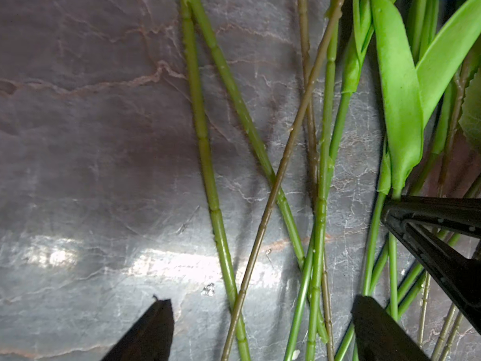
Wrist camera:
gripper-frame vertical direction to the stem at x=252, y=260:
Down.
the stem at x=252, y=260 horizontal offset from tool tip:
Left: 0.6 cm.
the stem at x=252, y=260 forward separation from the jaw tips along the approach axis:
4.2 cm.
